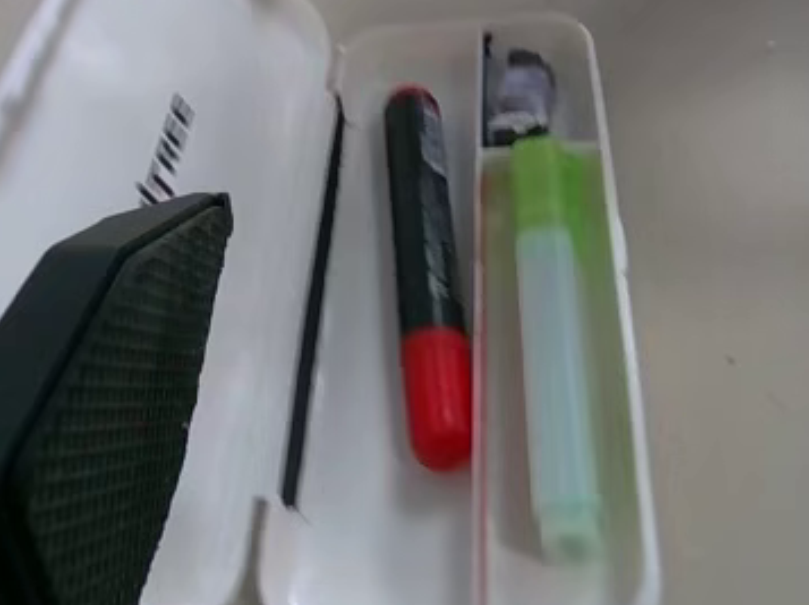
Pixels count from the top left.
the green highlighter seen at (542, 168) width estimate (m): 0.016
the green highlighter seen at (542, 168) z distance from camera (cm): 26.4
